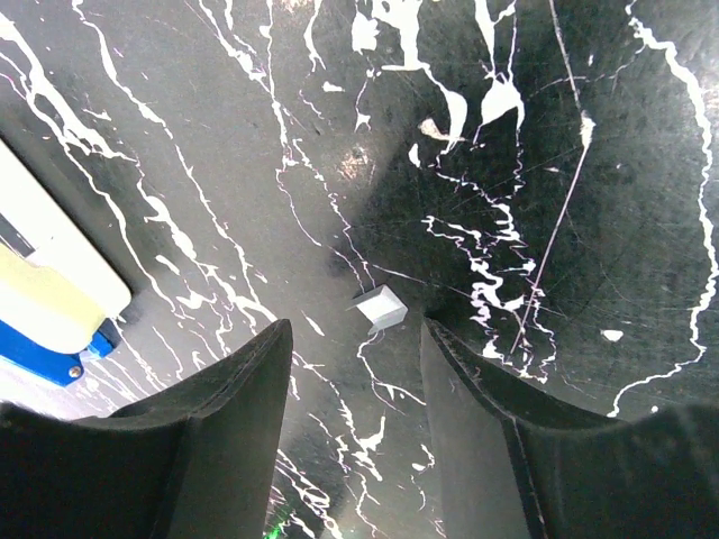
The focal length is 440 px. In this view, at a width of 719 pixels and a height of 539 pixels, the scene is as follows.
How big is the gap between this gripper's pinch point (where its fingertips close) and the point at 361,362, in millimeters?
33

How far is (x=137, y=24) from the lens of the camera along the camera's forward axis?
119 millimetres

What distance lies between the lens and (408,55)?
99 millimetres

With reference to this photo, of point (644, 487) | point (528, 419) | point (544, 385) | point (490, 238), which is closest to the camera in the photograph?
point (644, 487)

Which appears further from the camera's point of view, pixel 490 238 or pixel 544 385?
pixel 544 385

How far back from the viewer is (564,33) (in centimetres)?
8.5

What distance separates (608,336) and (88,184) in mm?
192

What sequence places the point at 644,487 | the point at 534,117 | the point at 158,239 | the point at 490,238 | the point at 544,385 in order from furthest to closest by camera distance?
the point at 158,239, the point at 544,385, the point at 490,238, the point at 534,117, the point at 644,487

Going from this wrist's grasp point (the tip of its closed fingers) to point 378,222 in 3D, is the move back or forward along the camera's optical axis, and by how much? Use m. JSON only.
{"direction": "back", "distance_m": 0.018}

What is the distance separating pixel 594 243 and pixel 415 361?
7.8cm

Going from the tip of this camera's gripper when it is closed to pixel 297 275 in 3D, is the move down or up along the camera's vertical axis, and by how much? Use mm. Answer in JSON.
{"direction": "up", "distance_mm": 19}

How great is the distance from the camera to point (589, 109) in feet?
0.301

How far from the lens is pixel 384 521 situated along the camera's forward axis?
0.274m

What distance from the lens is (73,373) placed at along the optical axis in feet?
0.813

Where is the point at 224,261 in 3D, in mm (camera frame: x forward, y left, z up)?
(170, 53, 5)

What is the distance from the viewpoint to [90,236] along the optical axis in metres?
0.196

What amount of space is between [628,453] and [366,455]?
0.201m

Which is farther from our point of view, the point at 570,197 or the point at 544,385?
the point at 544,385

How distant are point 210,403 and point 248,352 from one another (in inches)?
1.30

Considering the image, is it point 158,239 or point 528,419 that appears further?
point 158,239

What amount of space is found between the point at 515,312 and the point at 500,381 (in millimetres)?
44

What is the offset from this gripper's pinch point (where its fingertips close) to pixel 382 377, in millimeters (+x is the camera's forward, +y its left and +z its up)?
(30, -11, -22)

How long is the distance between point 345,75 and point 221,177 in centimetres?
5.8

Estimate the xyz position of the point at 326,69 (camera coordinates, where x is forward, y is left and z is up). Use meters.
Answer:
(0.108, 0.008, 0.050)

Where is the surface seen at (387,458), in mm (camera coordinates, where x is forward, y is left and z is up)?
(221, -14, -93)

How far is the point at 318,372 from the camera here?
0.194 m

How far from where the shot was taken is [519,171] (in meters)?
0.105
